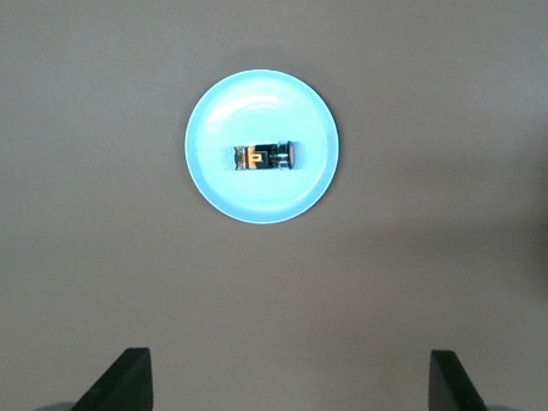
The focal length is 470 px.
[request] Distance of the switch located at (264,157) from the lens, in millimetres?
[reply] 553 millimetres
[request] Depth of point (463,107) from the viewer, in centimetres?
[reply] 55.7 centimetres
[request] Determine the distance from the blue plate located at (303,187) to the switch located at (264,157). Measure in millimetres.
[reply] 68 millimetres
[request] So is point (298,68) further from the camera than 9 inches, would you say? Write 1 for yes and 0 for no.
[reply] 1
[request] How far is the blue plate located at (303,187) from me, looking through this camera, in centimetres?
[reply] 58.9 centimetres
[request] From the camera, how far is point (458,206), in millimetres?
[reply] 578 millimetres
